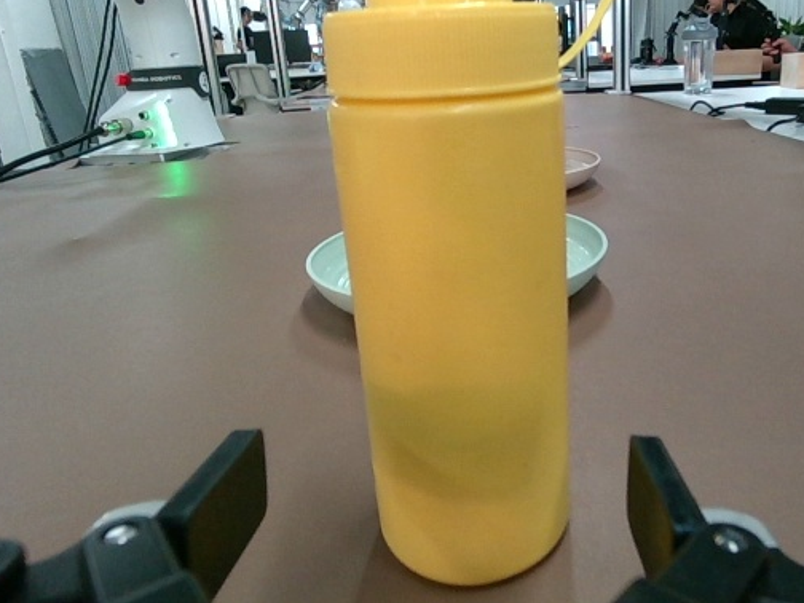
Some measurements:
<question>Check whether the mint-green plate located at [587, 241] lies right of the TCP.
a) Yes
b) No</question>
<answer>a</answer>
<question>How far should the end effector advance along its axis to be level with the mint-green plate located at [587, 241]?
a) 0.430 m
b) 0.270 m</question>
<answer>b</answer>
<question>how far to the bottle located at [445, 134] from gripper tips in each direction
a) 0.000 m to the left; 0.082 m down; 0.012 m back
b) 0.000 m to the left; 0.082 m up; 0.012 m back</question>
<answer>b</answer>
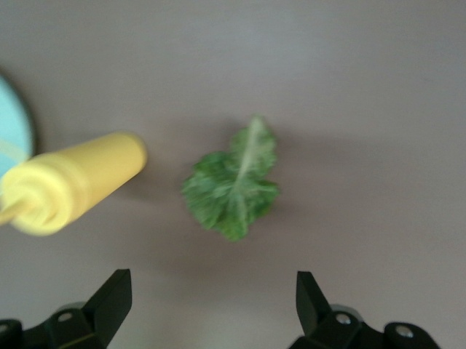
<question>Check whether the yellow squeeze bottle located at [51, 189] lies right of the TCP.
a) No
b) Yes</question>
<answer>a</answer>
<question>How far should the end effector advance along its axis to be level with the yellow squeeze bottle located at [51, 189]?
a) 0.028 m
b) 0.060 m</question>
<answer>b</answer>
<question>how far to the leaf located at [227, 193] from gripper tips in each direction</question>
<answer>0.004 m to the right; 0.016 m up; 0.193 m forward</answer>
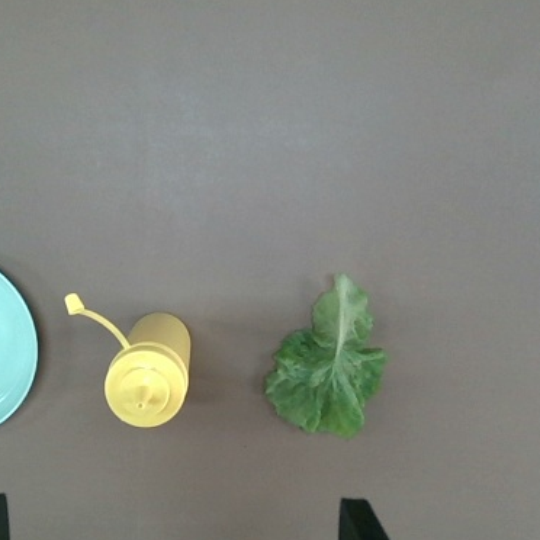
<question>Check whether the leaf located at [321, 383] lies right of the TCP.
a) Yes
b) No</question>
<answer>a</answer>
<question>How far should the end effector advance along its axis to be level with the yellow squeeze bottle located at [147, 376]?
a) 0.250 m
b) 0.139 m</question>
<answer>a</answer>
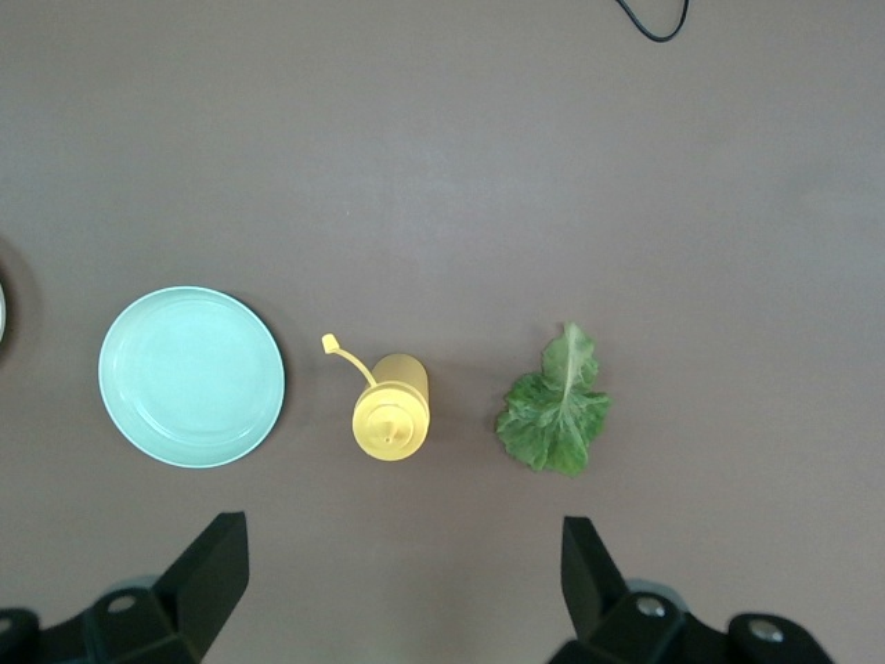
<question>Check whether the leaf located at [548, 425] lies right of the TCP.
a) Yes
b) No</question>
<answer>a</answer>
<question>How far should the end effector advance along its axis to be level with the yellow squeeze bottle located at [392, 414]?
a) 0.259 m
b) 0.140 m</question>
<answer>a</answer>
